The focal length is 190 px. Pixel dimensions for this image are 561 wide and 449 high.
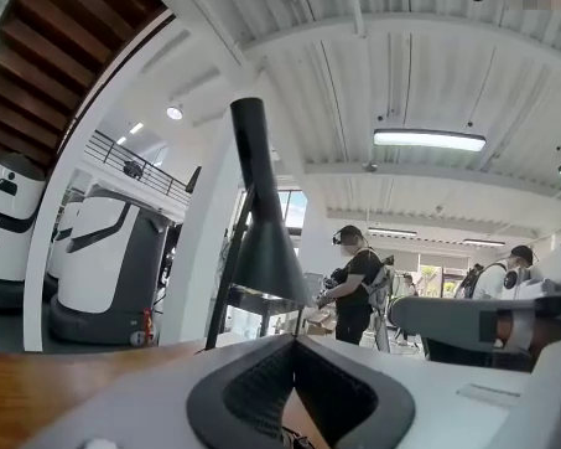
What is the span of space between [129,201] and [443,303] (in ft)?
5.198

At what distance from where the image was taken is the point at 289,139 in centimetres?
236.2

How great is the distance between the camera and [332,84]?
1.637 meters

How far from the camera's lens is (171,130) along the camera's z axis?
6328 millimetres

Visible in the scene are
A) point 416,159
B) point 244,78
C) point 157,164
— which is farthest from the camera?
point 157,164

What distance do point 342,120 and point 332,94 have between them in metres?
0.377

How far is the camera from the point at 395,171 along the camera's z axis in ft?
7.811

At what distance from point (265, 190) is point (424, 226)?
471.5 cm

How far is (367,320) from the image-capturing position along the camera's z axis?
132.0 centimetres

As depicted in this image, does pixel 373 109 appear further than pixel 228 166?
Yes

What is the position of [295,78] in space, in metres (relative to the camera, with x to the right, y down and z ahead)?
(0.132, -1.496, 1.677)

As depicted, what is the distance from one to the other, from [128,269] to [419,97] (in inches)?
115.56

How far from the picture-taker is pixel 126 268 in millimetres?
1084

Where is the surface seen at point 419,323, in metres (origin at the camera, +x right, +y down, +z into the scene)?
(0.094, 0.065, 0.097)

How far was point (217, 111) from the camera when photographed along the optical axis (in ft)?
17.478

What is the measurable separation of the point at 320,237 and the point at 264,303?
526.7cm

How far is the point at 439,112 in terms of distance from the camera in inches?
57.84

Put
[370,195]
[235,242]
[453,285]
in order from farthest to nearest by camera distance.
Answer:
[453,285] → [370,195] → [235,242]

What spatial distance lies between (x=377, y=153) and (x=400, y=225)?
2.290m

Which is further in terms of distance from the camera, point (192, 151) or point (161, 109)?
point (192, 151)

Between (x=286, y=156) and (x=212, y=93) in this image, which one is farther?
(x=212, y=93)

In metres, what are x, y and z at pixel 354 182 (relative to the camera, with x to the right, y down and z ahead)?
(1.347, -0.780, 3.252)

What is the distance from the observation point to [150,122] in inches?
231.19
